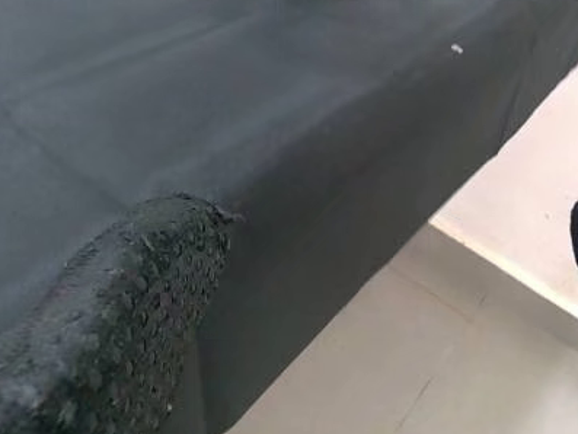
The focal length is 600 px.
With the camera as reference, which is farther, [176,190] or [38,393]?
[176,190]

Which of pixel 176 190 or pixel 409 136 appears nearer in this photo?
pixel 176 190

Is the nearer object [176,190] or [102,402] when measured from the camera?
[102,402]

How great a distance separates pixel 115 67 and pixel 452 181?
7.01 inches

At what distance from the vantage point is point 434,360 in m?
0.90

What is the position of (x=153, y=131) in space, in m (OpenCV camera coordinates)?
(-0.041, -0.026, 0.187)

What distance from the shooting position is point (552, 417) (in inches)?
33.94

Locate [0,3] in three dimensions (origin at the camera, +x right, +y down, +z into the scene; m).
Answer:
(-0.106, -0.079, 0.226)

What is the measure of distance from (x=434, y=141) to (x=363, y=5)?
0.07 metres

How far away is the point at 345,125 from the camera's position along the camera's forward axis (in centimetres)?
20.8

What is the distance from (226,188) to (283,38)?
86 millimetres

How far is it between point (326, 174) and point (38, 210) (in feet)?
0.29

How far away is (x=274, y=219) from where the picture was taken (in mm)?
190

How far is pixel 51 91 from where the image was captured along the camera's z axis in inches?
7.66

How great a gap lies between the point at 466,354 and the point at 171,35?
2.635 ft

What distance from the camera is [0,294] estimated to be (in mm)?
145

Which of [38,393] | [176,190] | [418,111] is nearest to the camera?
[38,393]

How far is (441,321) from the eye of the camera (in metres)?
0.94

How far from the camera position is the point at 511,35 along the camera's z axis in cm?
28.6

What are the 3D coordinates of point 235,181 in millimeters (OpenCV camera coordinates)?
(-15, -11, 178)

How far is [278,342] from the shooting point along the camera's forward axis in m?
0.23

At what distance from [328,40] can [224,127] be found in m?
0.07

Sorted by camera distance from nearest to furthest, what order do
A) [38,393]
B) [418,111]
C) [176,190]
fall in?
1. [38,393]
2. [176,190]
3. [418,111]
